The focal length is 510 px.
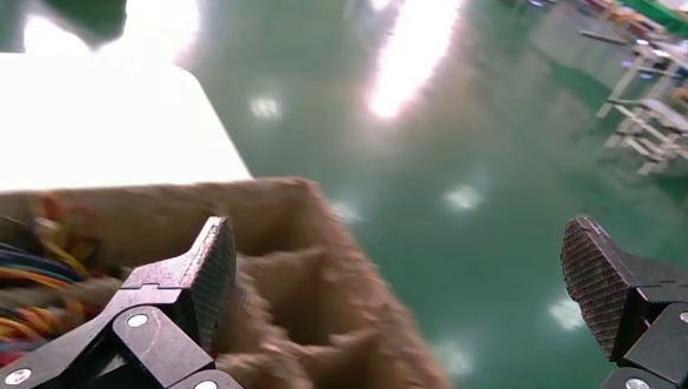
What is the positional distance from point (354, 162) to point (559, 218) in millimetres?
966

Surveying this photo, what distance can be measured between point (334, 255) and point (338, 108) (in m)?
1.932

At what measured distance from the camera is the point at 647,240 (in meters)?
2.355

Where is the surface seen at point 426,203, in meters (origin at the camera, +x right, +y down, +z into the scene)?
(0.326, 0.038, 2.016)

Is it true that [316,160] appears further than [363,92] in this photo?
No

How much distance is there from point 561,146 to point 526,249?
1106mm

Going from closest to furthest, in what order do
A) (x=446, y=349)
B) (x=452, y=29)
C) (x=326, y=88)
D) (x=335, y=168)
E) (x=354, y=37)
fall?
(x=446, y=349), (x=335, y=168), (x=326, y=88), (x=354, y=37), (x=452, y=29)

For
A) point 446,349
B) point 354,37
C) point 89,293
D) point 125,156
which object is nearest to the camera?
point 89,293

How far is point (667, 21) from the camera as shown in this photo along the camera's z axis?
3909 millimetres

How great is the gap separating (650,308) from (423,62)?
123.87 inches

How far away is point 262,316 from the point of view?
15.54 inches

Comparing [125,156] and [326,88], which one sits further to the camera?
[326,88]

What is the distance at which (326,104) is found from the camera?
2.342 metres

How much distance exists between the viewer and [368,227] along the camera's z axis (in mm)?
1804

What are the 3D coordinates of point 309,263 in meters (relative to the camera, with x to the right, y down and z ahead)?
(-0.030, 0.062, 0.458)

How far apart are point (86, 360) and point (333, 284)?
1.204 ft

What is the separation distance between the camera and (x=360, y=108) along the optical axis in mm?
2409

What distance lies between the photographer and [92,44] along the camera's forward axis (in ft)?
6.811

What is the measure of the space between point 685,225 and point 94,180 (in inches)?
113.54

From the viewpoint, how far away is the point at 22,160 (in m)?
0.727

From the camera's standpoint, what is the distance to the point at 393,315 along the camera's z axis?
0.409 m

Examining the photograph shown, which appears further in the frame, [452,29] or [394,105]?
[452,29]

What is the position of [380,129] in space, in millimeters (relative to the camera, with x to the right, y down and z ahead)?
(167, -292, 2332)
